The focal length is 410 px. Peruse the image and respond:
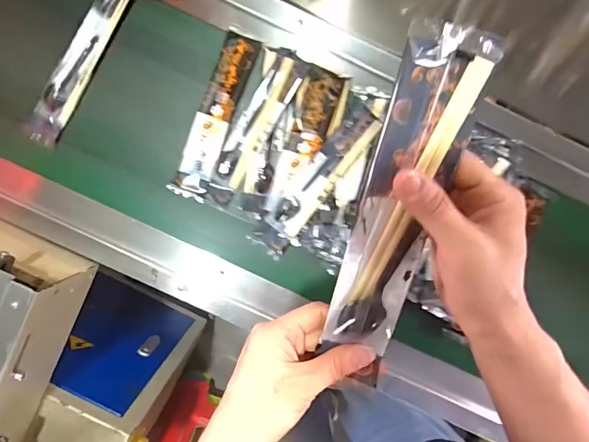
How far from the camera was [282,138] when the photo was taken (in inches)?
22.64

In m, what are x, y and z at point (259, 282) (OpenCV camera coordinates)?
(-0.053, 0.092, 0.619)

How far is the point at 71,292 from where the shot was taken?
559 millimetres

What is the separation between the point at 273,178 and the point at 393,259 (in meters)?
0.327

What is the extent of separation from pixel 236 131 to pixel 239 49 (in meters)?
0.113

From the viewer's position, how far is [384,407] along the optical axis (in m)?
0.591

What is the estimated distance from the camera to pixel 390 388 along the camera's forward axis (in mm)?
617

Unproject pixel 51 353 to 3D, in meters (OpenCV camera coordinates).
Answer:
(-0.353, 0.192, 0.596)

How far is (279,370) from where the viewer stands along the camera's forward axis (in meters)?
0.267

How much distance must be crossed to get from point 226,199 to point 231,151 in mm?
70

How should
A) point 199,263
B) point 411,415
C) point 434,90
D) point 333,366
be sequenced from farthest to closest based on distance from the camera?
point 199,263
point 411,415
point 333,366
point 434,90

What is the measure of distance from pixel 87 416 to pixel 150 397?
114 millimetres

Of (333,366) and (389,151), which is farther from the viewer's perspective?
(333,366)

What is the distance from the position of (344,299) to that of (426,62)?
0.157 m

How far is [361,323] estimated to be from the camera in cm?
27.9

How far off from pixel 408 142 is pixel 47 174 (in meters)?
0.550

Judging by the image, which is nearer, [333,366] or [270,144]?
[333,366]

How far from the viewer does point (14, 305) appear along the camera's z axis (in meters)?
0.467

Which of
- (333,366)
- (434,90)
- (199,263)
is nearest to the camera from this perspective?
(434,90)

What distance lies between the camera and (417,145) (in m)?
0.237

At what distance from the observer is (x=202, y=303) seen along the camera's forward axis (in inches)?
23.88

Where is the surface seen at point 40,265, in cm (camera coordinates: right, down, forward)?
(-33.7, 5.9, 54.5)

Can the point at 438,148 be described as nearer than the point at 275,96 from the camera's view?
Yes
